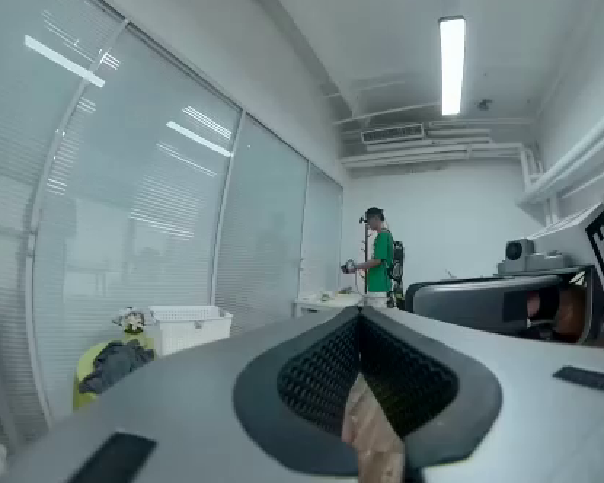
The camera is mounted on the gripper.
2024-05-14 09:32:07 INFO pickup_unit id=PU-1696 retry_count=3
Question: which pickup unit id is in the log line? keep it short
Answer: Pickup unit PU-1696

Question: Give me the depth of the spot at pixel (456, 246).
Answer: The camera is 2.64 metres from the spot at pixel (456, 246).

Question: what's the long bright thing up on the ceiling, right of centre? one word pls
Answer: Light

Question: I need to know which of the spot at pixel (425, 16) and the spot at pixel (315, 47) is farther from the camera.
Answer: I think the spot at pixel (315, 47).

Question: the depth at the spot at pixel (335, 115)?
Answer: It's roughly 3.00 metres from the lens.

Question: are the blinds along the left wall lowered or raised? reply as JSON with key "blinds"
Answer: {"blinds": "lowered"}

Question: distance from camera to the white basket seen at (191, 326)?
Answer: Estimated at 0.98 metres.

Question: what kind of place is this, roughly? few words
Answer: White-walled indoor room with glass partitions

